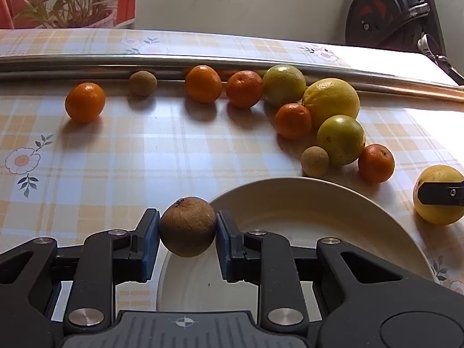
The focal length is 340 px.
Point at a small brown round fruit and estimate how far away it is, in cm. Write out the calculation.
Position in the image: (187, 226)
Edge pixels: (167, 248), (210, 205)
Apparent span = sqrt((210 - 167)^2 + (248 - 205)^2) = 61 px
Actual span: about 2.6 cm
Depth = focal length * actual span / apparent span = 340 * 2.6 / 61 = 14.5 cm
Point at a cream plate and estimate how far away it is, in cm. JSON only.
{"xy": [310, 216], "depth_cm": 24.3}
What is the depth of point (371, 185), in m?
0.288
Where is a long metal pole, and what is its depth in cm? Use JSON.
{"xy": [56, 69], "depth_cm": 34.2}
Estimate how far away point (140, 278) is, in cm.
9.9
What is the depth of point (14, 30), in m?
0.456
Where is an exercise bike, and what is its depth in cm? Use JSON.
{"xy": [400, 12], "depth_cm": 104.4}
